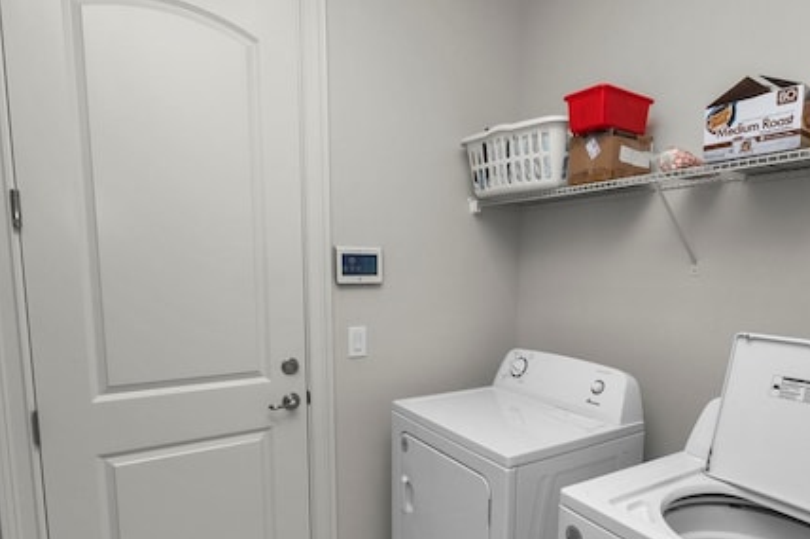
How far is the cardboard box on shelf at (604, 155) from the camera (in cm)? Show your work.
Edge pixels: (566, 164), (652, 153)
True size ≈ 29.2 cm
Apparent size = √((652 − 566)² + (164 − 153)²) = 87 px
Focal length ≈ 530 px
Depth = focal length × true size ÷ apparent size = 530 × 29.2 ÷ 87 = 177.9 cm
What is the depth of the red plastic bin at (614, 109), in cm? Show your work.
Edge pixels: (564, 102), (654, 100)
True size ≈ 29.7 cm
Apparent size = √((654 − 564)² + (102 − 100)²) = 90 px
Depth = focal length × true size ÷ apparent size = 530 × 29.7 ÷ 90 = 174.9 cm
